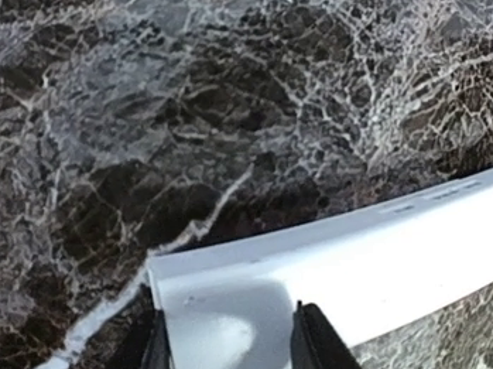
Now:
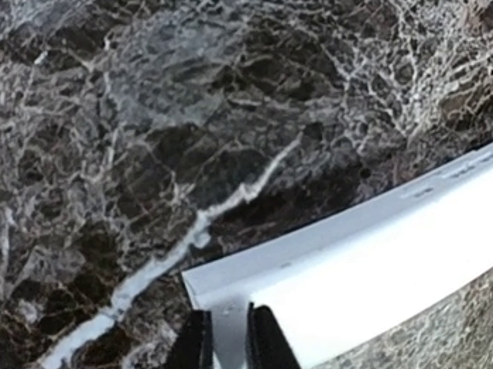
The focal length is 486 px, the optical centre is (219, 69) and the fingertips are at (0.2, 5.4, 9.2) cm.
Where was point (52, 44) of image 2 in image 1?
out of view
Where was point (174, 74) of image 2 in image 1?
[115, 110]
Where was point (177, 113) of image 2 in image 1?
[120, 150]
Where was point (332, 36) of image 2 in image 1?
[282, 61]
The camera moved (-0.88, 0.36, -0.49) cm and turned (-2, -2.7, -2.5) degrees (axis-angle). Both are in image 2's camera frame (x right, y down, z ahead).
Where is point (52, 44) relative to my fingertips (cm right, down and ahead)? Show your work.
Same point in image 1: out of view, so can't triangulate
Estimated depth ≈ 11.7 cm
Right of the camera ≈ -4.2 cm
Down from the camera ≈ -0.6 cm
From the fingertips = (right, down, depth) - fingertips = (-4.2, -0.6, 11.7) - (0.2, 5.4, 9.2) = (-4.4, -6.0, 2.5) cm
Between the fingers? no
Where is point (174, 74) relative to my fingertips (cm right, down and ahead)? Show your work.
Same point in image 1: (115, 110)
Lens distortion: small
Without the rotation = (115, 110) rotated by (2, 2.7, 2.5) degrees = (138, 89)
Disparity in x = 138 - 174 = -36 px
Pixels from centre = 138 - 219 = -81 px
Depth = (focal length × move right - pixels from centre × move ahead) / disparity = (486 × (-0.88) - (-81) × (-0.49)) / (-36) = (-427.68 - 39.69) / (-36) = -467.37 / (-36) = 13.0 cm
Right of the camera = (x - centre x) × depth / focal length = (174 - 219) × 13.0 / 486 = -1.2 cm
Down from the camera = (y - centre y) × depth / focal length = (74 - 69) × 13.0 / 486 = 0.1 cm
From the fingertips = (right, down, depth) - fingertips = (-1.2, 0.1, 13.0) - (0.2, 5.4, 9.2) = (-1.4, -5.3, 3.8) cm
Between the fingers? no
